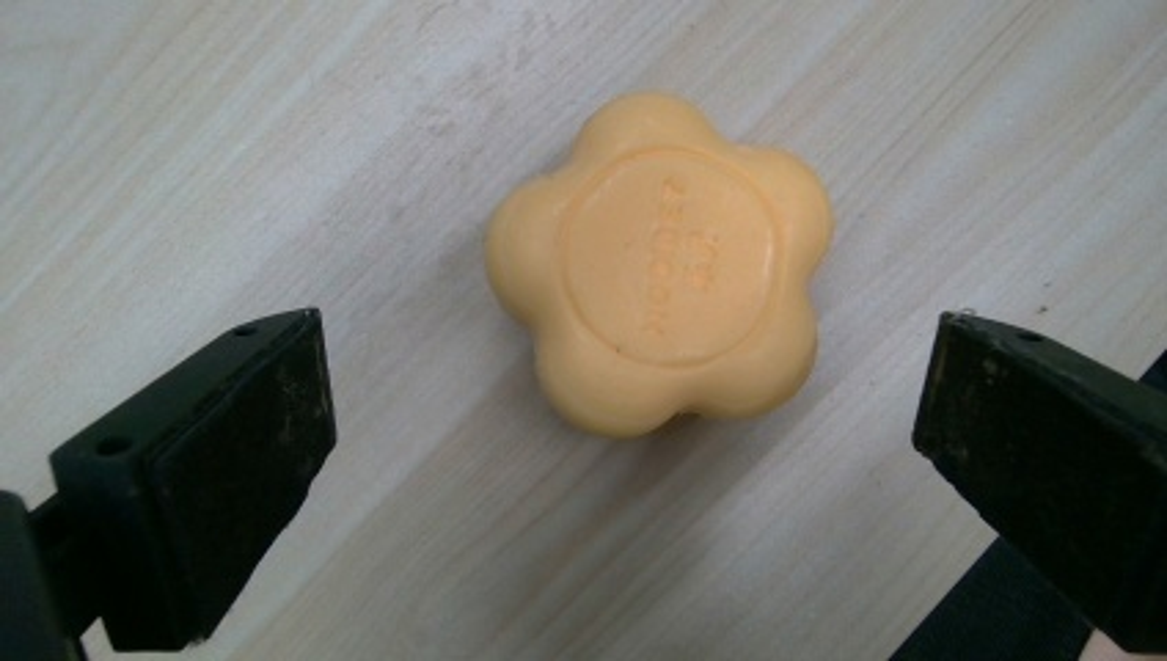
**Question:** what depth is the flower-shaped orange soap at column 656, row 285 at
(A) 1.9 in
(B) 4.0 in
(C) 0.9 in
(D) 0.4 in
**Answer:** (B)

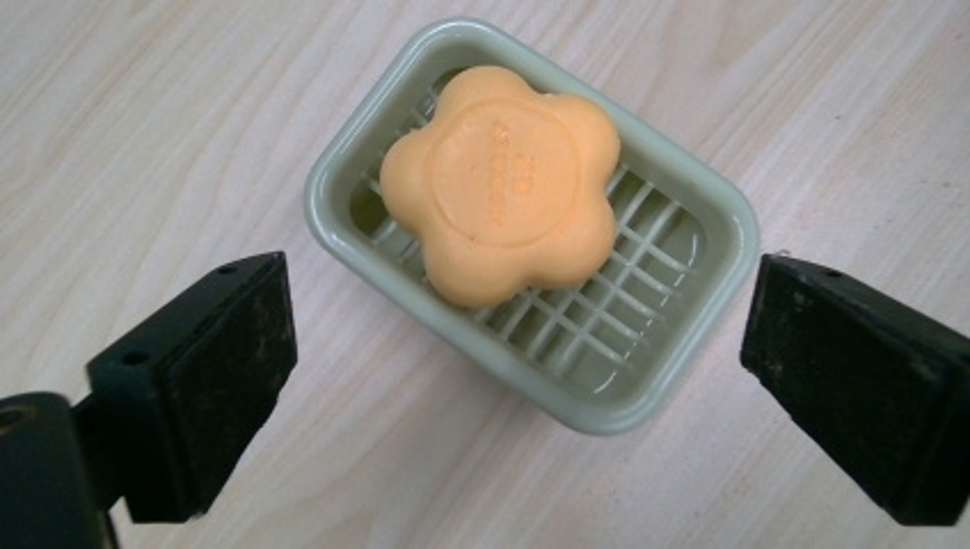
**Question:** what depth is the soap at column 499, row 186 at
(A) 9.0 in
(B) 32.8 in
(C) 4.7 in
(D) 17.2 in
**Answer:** (C)

